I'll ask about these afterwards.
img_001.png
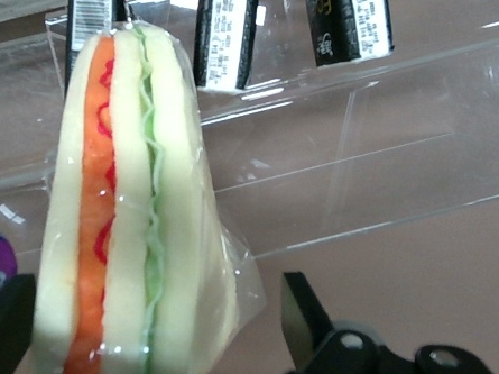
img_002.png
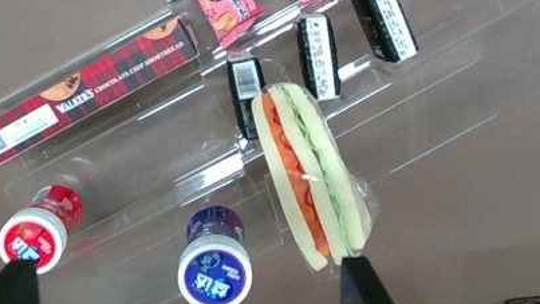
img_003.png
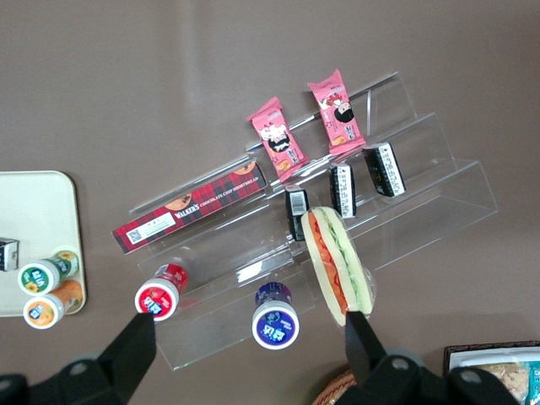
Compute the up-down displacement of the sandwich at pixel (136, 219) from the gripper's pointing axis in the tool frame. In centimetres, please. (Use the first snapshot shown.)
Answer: Go 2.6 centimeters up.
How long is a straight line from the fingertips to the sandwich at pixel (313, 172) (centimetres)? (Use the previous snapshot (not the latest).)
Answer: 24.0 centimeters.
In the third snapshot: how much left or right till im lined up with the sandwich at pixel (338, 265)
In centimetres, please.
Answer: 8.5 centimeters to the right, approximately.
